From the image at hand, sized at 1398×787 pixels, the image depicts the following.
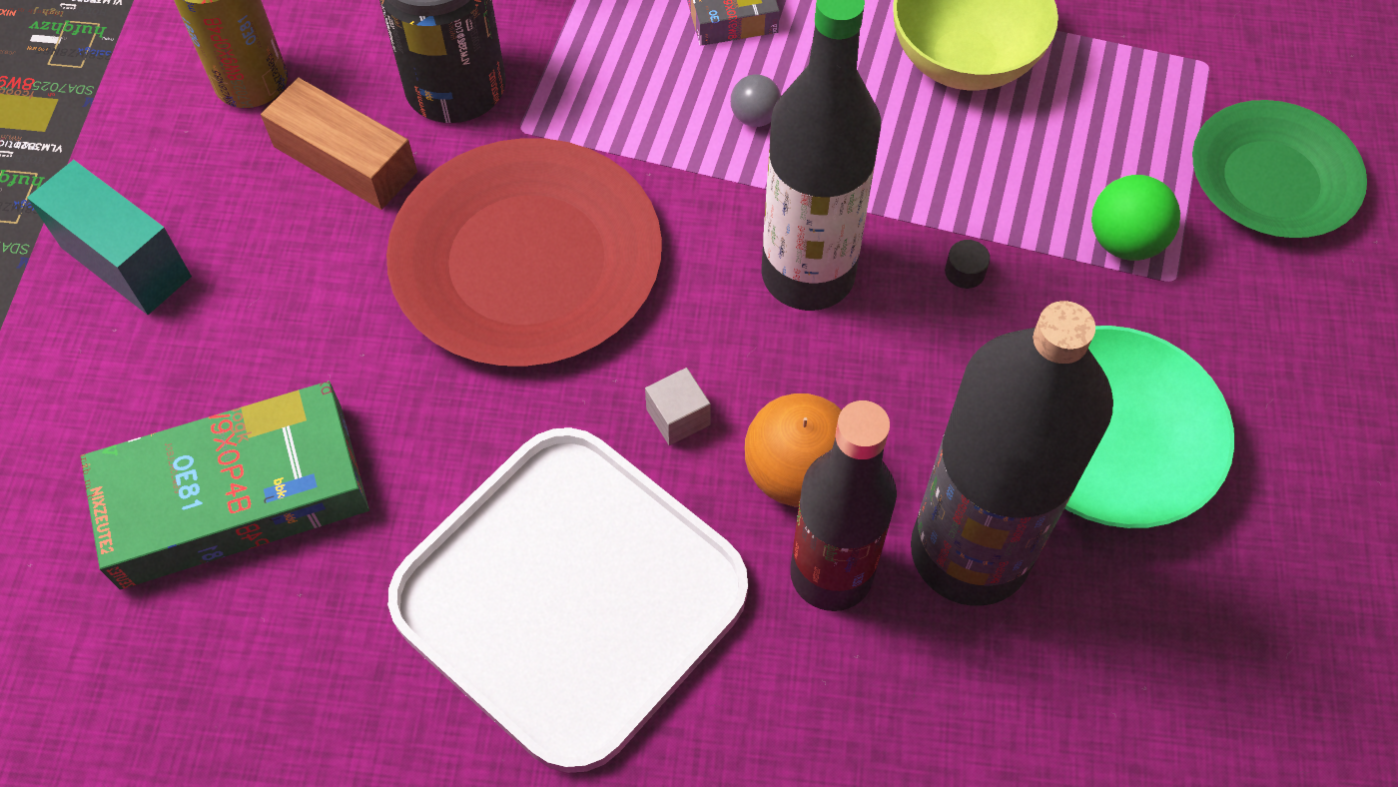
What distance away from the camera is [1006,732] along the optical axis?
982 millimetres

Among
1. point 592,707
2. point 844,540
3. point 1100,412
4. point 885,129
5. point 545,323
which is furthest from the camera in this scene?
point 885,129

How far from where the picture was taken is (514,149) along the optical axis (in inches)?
47.15

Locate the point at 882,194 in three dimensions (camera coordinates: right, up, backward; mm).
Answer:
(152, 165, -1196)

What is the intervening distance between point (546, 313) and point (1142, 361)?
1.510 ft

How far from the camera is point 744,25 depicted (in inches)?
49.69

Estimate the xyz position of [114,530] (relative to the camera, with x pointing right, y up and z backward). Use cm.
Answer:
(-40.8, -9.6, -100.9)

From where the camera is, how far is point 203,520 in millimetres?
1013

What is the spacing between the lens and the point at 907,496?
1066mm

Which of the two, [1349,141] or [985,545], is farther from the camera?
[1349,141]

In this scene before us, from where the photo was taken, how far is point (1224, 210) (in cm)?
116.4

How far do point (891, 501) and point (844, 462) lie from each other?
67mm

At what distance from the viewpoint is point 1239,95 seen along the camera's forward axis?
124.7cm

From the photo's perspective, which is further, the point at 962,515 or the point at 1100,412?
the point at 962,515

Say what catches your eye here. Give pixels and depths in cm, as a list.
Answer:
- bottle (1012, 456): 82.4 cm
- ball (1135, 217): 111.1 cm

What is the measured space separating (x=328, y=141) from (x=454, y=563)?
373 millimetres

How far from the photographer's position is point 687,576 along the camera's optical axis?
3.389 ft

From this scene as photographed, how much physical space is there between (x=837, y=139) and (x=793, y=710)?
38.9cm
